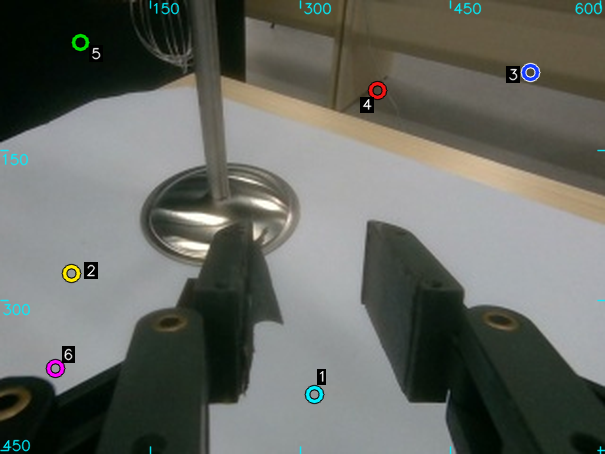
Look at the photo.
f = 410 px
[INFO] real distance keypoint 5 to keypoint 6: 46 centimetres
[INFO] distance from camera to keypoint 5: 53 centimetres
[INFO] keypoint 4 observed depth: 221 centimetres
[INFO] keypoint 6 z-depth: 25 centimetres
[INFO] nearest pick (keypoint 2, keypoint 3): keypoint 2
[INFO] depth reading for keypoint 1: 26 centimetres
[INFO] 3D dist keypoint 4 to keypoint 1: 215 centimetres
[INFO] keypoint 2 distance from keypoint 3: 163 centimetres
